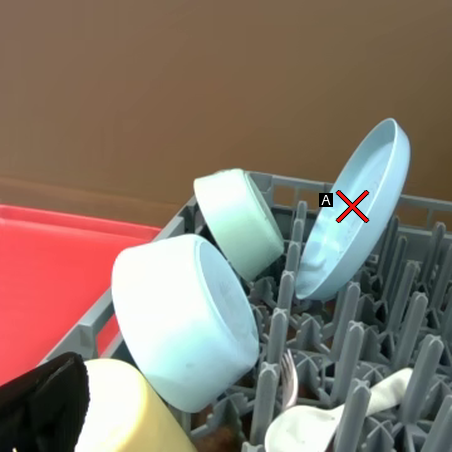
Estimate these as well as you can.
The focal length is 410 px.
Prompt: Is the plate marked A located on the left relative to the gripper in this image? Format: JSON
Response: {"estimate": false}

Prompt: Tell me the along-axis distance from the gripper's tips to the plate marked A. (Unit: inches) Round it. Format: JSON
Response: {"estimate_in": 13}

